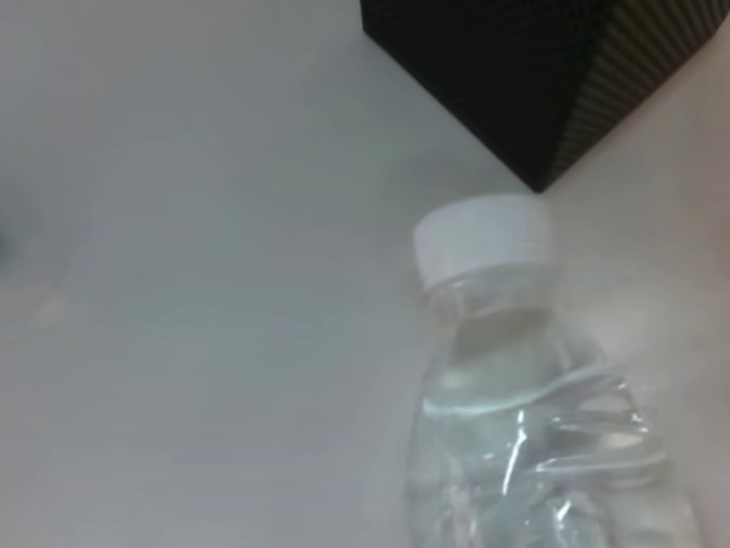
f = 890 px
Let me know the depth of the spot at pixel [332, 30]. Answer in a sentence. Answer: The spot at pixel [332, 30] appears at a camera distance of 0.26 m.
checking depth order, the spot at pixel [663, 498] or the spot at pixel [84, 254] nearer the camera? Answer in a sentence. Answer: Comparing the spot at pixel [663, 498] with the spot at pixel [84, 254], the nearer to the camera is the spot at pixel [663, 498].
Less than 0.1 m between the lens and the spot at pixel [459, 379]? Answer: no
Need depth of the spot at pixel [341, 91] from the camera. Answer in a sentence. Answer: From the lens, the spot at pixel [341, 91] is about 0.25 m away.
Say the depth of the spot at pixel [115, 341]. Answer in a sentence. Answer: The z-distance from the camera to the spot at pixel [115, 341] is 0.24 m.
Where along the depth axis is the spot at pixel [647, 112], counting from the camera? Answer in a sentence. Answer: The spot at pixel [647, 112] is at a depth of 0.24 m.
